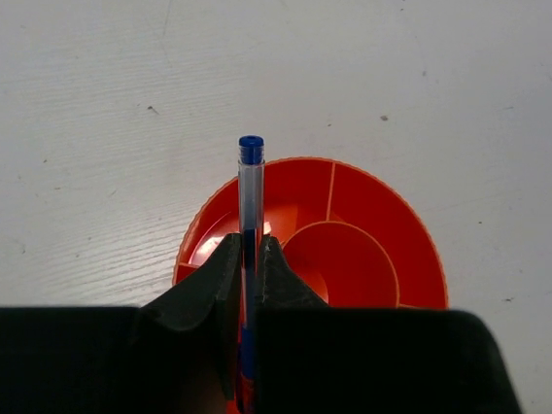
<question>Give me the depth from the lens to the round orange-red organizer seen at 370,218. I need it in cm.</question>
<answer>23</answer>
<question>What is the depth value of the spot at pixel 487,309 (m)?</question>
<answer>0.32</answer>
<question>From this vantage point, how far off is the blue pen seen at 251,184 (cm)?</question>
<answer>14</answer>
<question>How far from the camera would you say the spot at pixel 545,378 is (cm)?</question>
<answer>31</answer>
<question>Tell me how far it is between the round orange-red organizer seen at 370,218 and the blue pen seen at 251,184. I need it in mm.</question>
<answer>115</answer>
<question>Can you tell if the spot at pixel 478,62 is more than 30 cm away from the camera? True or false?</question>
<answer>true</answer>
